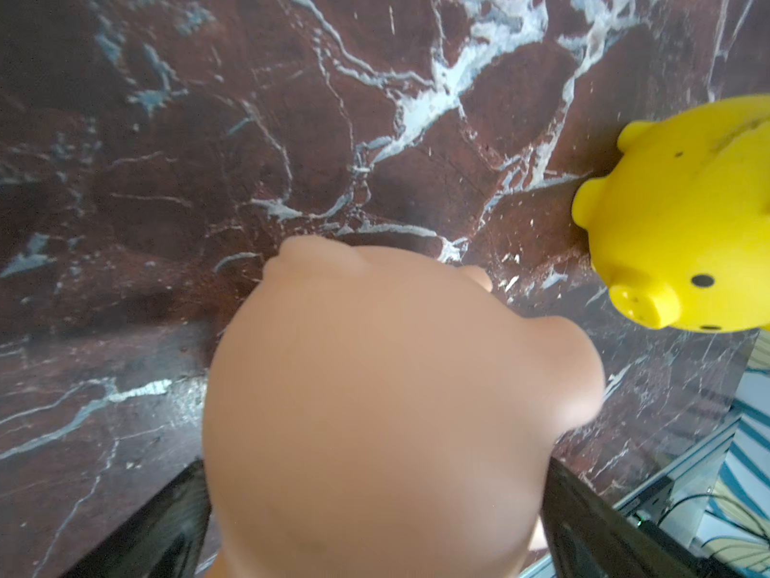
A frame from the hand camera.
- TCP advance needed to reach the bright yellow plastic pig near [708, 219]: 3 in
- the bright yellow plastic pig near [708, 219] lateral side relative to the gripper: right
